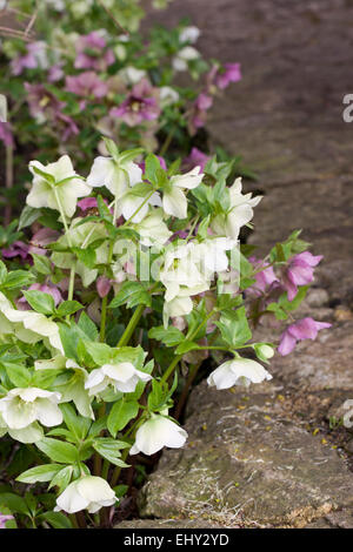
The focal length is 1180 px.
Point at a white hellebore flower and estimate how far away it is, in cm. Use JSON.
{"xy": [115, 378], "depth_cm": 107.3}
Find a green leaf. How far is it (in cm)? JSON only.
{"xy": [40, 473], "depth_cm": 113.2}
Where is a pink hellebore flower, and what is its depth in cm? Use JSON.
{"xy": [300, 334], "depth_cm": 127.8}
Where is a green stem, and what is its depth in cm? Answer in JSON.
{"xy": [131, 325], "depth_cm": 118.5}
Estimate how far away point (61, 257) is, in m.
1.216
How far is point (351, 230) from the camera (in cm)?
172.7
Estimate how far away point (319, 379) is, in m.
1.395
